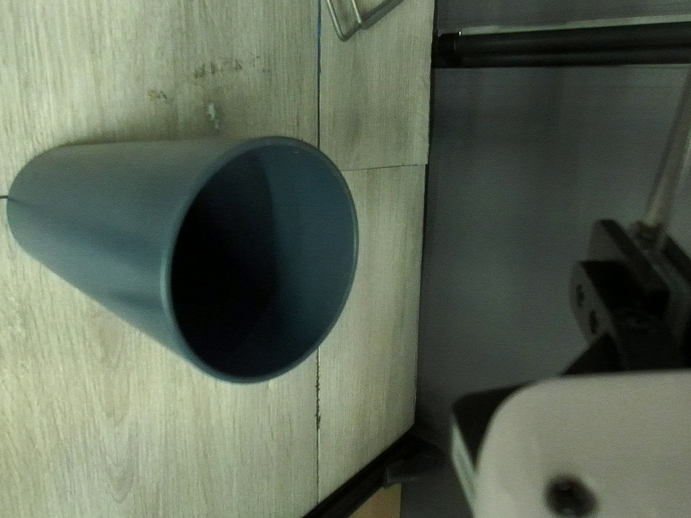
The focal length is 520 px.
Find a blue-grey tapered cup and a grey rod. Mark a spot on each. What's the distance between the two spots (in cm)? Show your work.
Blue-grey tapered cup: at (194, 229), depth ≈ 27.0 cm
Grey rod: at (654, 226), depth ≈ 14.7 cm
Gap in the image plane ≈ 18.3 cm
Depth gap = 27.0 - 14.7 = 12.3 cm
Total distance = √(gap in the image plane² + depth gap²) = √(18.3² + 12.3²) = 22.0 cm
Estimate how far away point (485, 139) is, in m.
0.57
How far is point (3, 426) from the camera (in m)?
0.25
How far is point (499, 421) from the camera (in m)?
0.08
